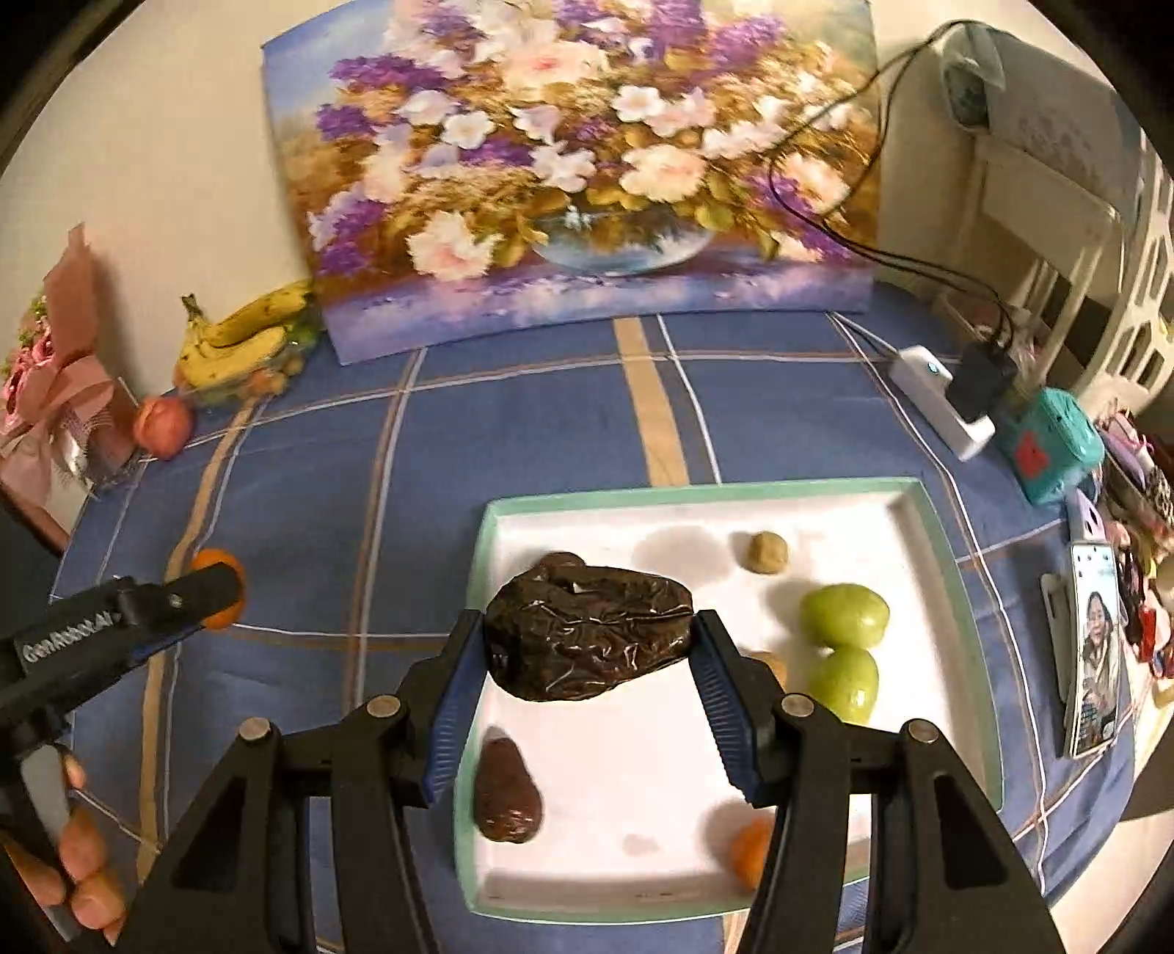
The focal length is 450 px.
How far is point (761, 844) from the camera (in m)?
0.146
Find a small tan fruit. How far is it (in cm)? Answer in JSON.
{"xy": [767, 552], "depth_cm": 23.9}
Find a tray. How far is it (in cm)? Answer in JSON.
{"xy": [947, 558], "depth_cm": 21.6}
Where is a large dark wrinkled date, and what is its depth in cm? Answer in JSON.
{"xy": [588, 633], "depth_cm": 11.3}
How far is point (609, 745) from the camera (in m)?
0.205
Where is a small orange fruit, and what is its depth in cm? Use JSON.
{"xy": [750, 852], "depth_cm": 14.6}
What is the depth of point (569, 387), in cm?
35.1
